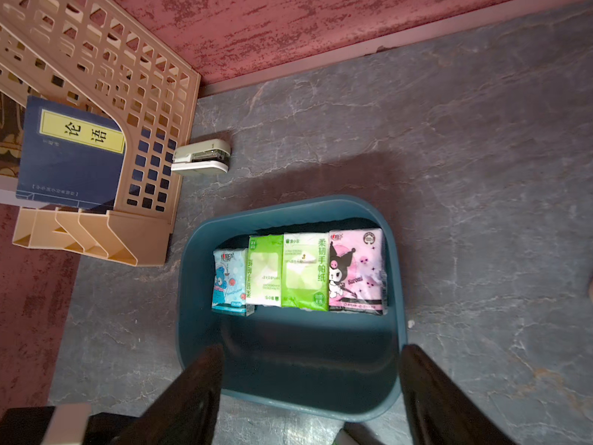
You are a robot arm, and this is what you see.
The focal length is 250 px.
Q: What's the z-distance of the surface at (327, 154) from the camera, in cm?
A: 30.4 cm
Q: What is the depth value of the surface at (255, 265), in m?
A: 0.292 m
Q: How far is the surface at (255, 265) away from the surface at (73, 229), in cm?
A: 35.1 cm
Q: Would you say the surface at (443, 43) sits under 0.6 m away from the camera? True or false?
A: True
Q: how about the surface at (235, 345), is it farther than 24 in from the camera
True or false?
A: False
